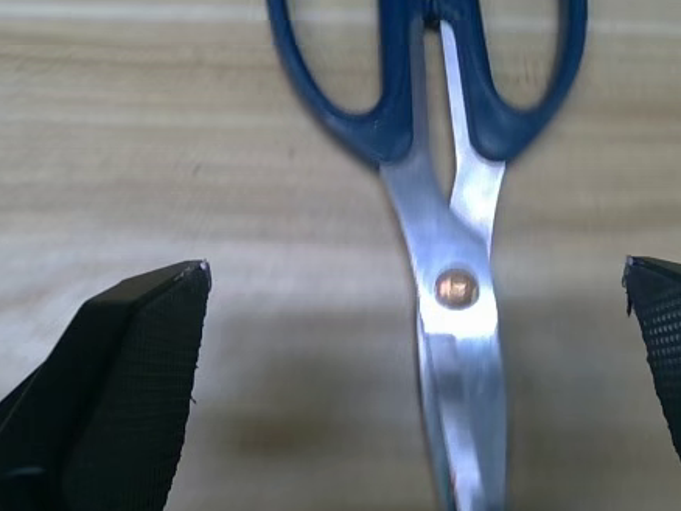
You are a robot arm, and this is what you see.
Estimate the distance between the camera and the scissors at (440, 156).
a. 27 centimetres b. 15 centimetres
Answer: b
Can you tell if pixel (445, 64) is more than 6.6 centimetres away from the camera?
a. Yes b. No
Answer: a
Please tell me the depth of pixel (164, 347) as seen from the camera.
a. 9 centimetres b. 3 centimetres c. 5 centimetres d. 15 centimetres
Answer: a
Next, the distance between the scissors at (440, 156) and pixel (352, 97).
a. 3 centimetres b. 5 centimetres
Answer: a
